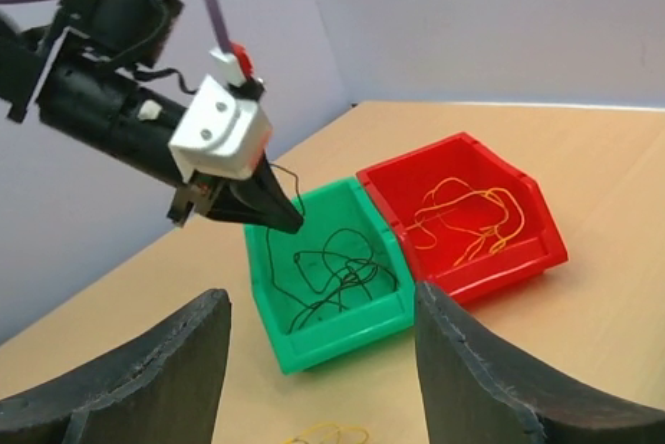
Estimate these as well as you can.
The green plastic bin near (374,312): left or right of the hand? right
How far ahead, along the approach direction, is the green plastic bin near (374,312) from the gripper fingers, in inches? 5.9
